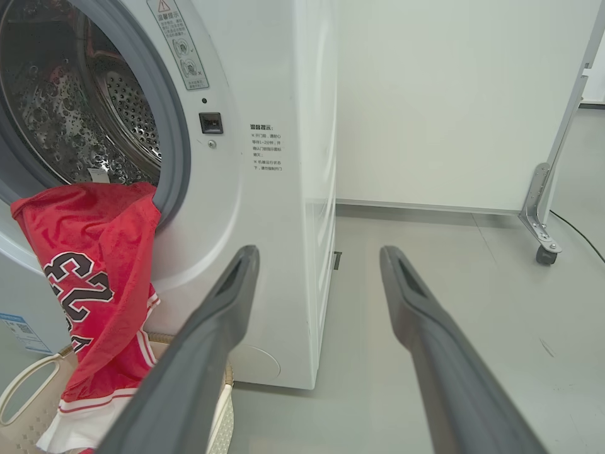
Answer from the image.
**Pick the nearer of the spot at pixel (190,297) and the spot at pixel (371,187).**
the spot at pixel (190,297)

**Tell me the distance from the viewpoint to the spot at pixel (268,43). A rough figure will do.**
about 27 cm

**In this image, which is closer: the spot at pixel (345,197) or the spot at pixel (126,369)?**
the spot at pixel (126,369)

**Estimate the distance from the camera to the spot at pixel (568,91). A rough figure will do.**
about 74 cm

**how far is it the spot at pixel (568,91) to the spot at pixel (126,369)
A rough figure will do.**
about 111 cm

